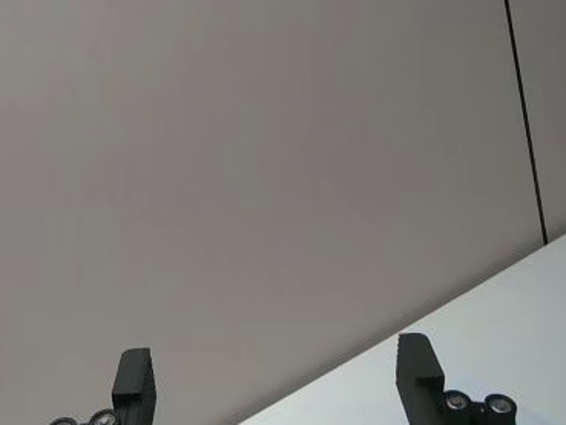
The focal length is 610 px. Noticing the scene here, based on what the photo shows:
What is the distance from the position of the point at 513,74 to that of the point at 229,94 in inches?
10.17

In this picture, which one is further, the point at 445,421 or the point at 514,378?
the point at 514,378

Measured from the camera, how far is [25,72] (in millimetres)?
331

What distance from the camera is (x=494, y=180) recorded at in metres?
0.530

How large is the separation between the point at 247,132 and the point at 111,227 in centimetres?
11.0

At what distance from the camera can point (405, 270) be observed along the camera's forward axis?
1.661 feet

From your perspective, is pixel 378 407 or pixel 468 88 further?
pixel 468 88

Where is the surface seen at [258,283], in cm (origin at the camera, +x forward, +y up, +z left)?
(44.2, -5.0, 1.8)

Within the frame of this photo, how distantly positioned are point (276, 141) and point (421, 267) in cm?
17.7

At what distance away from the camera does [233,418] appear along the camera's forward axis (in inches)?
17.97

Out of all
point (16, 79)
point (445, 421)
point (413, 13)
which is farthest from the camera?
point (413, 13)

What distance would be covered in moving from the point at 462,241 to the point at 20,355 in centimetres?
35.7

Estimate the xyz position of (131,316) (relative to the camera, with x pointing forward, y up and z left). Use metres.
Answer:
(0.402, -0.069, 0.101)

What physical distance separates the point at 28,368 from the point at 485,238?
1.249 ft

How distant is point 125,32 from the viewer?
1.154ft

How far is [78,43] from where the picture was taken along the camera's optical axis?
1.118ft

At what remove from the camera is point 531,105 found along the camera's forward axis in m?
0.529

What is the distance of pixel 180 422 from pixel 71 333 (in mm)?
108

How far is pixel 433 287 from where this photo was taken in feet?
1.723

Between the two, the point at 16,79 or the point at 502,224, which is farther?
the point at 502,224

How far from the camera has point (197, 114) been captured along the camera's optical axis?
388 millimetres

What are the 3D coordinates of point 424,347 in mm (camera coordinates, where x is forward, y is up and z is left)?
(179, -38, -40)

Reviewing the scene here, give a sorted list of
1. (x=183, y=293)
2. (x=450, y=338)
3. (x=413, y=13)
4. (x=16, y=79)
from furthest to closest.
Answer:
(x=450, y=338) > (x=413, y=13) > (x=183, y=293) > (x=16, y=79)
